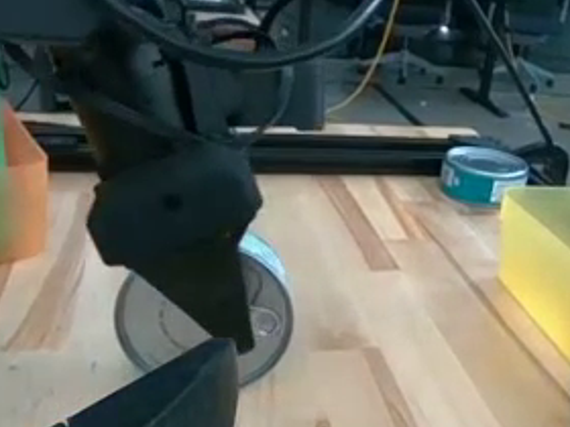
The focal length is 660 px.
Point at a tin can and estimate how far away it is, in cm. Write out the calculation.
Position in the image: (485, 171)
Edges: (442, 176), (528, 176)
Size in the image = 528 - 442 = 86 px
Physical size ≈ 8.2 cm
Depth = focal length × physical size / size in the image = 660 × 8.2 / 86 = 62.9 cm
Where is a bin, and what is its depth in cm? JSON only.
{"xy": [562, 285], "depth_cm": 40.6}
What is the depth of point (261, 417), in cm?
33.4
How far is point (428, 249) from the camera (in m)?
0.54
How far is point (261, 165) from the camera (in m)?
0.65
